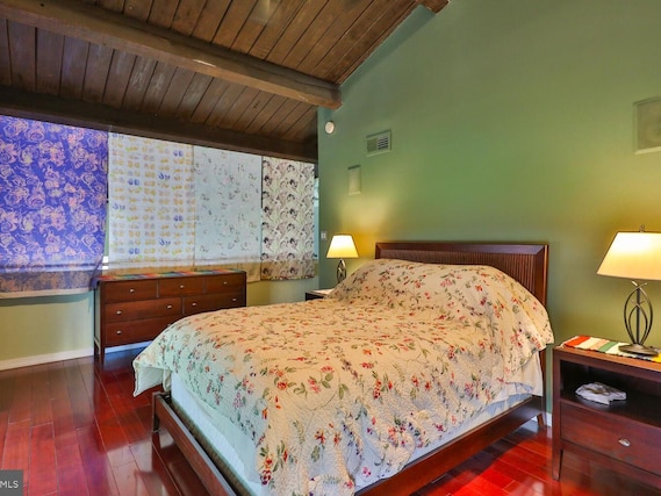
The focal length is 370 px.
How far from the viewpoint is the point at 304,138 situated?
4986 mm

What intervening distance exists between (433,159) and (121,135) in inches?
118

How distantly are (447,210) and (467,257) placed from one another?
1.37 feet

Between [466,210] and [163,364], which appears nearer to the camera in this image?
[163,364]

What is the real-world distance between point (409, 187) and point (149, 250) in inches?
106

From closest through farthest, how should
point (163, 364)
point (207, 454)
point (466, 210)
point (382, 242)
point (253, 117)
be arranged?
point (207, 454) < point (163, 364) < point (466, 210) < point (382, 242) < point (253, 117)

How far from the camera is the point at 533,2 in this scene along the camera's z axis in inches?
97.6

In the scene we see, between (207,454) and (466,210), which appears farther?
(466,210)

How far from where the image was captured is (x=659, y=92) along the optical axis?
201cm

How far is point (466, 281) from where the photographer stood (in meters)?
2.31

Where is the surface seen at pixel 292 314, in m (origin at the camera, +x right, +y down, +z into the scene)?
(-0.24, 0.41, 2.30)

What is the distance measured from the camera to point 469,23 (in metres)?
2.82

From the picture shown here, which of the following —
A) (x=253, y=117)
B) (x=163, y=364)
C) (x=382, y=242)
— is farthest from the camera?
(x=253, y=117)

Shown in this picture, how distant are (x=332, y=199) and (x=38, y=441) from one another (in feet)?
10.3

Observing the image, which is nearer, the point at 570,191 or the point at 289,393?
the point at 289,393

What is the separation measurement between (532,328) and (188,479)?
1972 mm

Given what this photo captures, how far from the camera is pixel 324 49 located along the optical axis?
3.36 metres

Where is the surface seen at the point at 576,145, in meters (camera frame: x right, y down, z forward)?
(1.47, -0.61, 2.29)

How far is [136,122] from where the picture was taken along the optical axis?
368 cm

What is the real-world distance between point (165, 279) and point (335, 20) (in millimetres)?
2773

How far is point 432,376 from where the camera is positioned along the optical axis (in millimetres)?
1647

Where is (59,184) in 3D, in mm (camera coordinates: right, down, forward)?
(-2487, -586, 3310)

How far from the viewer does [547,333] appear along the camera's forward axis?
2.25 m
